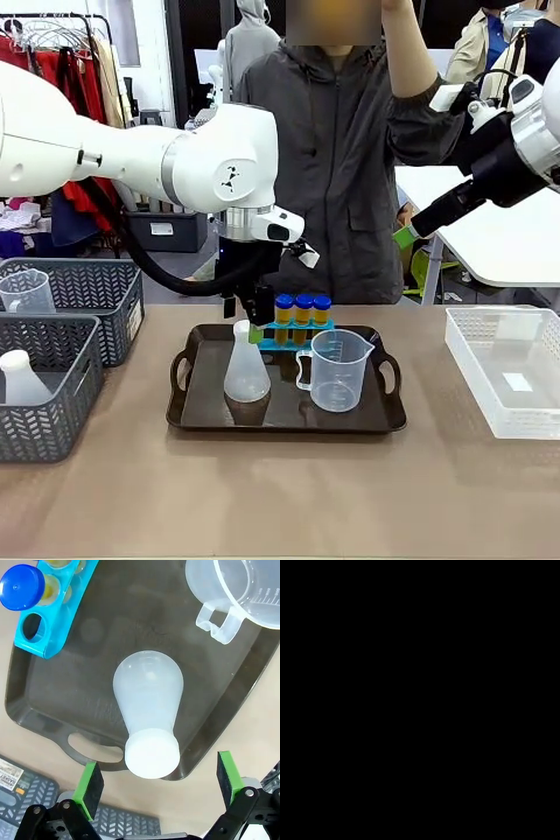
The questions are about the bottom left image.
Tell me if the spot at pixel 177,646 is farther away than the blue tube rack at pixel 51,618. (Y/N) -> Y.
how far away is the black handled tray at pixel 127,625 from the camera in this shot
[cm] -> Roughly 23.1 centimeters.
What's the camera's distance to the translucent white conical flask at pixel 149,703 in cm? -> Roughly 17.5 centimeters.
